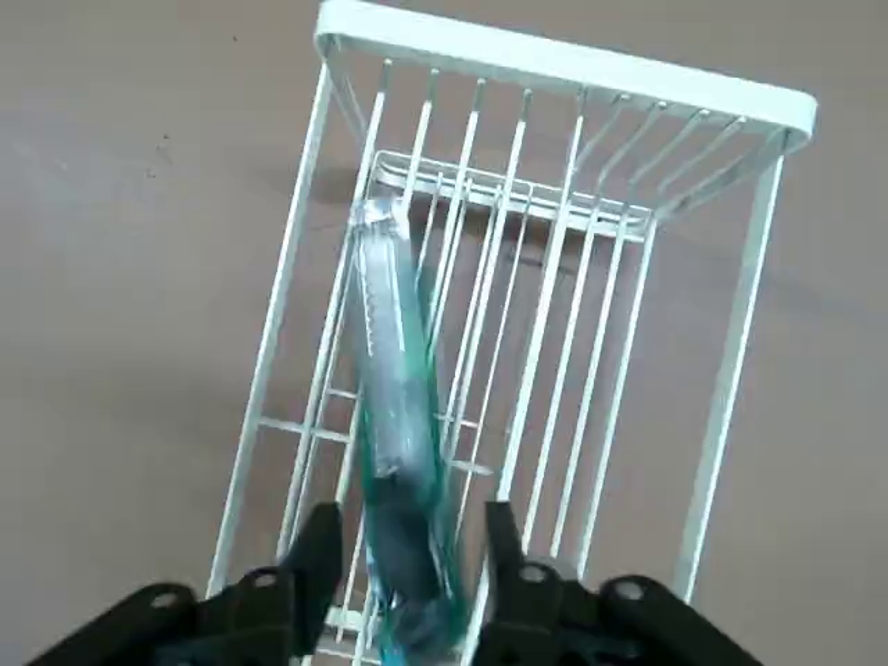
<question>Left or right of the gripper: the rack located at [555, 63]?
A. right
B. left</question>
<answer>A</answer>
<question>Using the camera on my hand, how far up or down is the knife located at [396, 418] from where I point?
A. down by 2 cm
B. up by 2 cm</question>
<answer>B</answer>
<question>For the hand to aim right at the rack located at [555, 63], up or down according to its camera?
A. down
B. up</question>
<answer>B</answer>
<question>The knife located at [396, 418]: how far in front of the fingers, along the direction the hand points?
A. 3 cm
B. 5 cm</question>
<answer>A</answer>
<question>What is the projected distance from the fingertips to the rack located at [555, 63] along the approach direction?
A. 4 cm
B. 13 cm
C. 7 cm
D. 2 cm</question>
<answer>A</answer>
